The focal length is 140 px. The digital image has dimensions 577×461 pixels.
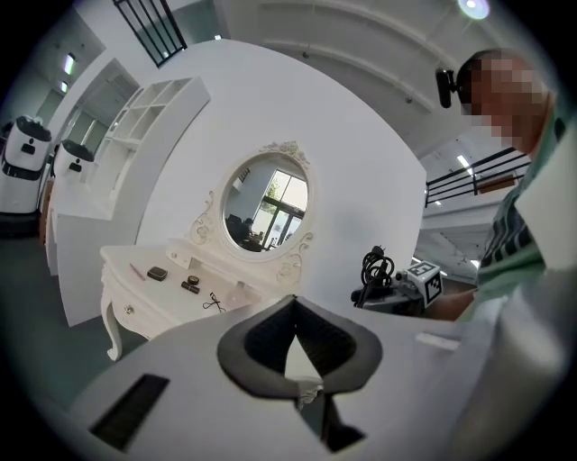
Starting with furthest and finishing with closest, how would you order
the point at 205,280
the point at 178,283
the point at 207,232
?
the point at 207,232, the point at 205,280, the point at 178,283

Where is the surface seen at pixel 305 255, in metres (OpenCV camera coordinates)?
(0.078, 0.138, 0.712)

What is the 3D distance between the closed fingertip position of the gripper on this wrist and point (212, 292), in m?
0.538

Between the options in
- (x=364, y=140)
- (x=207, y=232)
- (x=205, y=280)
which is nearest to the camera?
(x=205, y=280)

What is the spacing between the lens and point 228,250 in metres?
0.694

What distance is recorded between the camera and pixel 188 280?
47.6 cm

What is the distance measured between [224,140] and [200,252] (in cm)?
70.7

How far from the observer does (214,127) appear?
75.7 cm

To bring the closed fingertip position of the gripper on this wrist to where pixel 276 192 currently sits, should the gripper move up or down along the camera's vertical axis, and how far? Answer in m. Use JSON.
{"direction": "up", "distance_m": 0.263}

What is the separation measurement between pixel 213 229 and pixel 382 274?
76.8 cm

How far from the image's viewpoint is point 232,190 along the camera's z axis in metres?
0.732

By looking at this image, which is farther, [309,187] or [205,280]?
[309,187]

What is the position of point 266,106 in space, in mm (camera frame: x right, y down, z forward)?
(-171, -874, 766)

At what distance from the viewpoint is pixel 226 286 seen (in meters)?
0.587

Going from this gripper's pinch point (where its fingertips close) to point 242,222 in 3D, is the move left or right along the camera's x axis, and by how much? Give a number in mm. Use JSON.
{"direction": "left", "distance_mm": 277}

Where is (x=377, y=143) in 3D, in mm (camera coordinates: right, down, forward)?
(623, -618, 786)

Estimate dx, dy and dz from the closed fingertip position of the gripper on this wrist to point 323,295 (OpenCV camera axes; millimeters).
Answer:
(175, 320, 596)

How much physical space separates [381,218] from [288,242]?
1.932ft

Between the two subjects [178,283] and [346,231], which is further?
[346,231]

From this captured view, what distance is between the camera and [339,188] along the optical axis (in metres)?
0.741

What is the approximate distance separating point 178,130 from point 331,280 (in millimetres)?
1480

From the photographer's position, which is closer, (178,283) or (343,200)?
(178,283)

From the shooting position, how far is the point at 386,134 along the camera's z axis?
2.648 ft

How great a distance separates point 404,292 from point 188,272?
79.6 centimetres

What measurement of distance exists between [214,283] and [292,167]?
74.3 cm

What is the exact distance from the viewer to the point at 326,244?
0.722m

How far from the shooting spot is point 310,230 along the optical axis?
721 millimetres
